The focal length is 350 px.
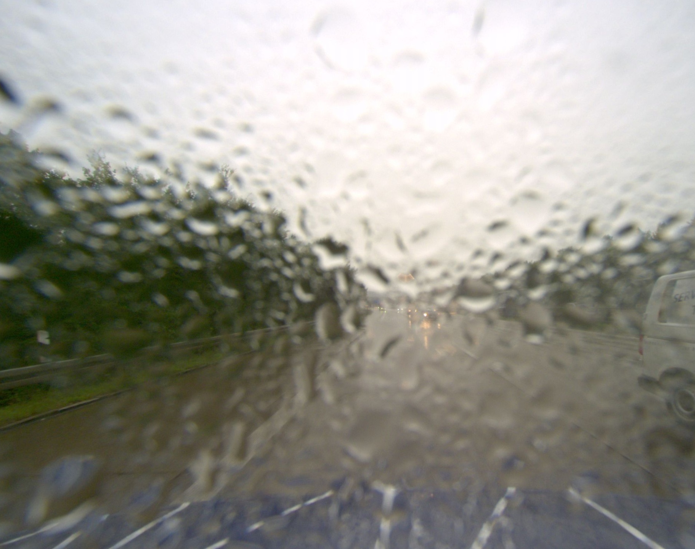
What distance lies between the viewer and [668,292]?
12.5ft

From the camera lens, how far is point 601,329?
5035 millimetres

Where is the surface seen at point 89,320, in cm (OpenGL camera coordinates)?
(-830, -159, -1254)

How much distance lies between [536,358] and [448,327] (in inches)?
596

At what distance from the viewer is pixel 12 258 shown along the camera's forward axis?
9.92 m

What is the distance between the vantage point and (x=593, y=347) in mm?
5215

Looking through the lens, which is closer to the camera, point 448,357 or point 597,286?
point 448,357

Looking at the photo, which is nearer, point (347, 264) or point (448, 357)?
point (448, 357)

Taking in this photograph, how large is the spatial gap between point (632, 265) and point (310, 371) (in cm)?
6339

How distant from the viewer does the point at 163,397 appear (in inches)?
291

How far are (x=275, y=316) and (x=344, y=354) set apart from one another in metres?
16.7

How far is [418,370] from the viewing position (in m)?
8.79

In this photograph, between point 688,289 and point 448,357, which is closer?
point 688,289

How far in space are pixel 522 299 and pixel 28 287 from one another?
197 ft

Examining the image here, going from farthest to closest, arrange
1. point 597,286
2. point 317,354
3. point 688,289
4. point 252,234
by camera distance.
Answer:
1. point 597,286
2. point 252,234
3. point 317,354
4. point 688,289

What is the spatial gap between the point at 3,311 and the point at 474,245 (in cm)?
4780

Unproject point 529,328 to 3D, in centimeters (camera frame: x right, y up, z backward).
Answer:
(1180, -344, -2077)

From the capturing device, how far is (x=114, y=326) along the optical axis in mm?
12629

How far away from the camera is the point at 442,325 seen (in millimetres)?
28437

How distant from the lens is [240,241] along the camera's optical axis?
21.0m

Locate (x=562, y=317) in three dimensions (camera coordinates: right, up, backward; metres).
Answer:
(14.65, -2.89, -21.66)

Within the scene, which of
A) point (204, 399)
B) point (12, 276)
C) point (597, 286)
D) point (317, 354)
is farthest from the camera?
point (597, 286)

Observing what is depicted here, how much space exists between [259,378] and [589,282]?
73848 mm
